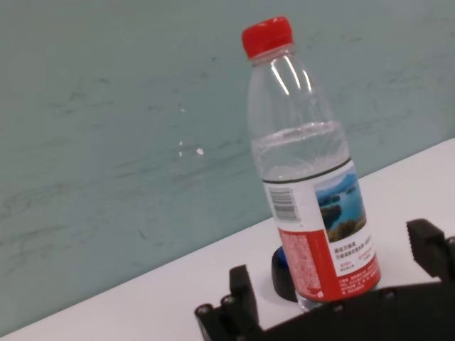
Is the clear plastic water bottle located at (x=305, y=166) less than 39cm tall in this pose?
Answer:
yes
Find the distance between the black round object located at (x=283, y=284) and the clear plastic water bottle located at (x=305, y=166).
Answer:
Looks like 15.3cm.
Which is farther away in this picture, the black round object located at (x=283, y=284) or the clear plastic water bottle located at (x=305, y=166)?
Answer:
The farther one is the black round object.
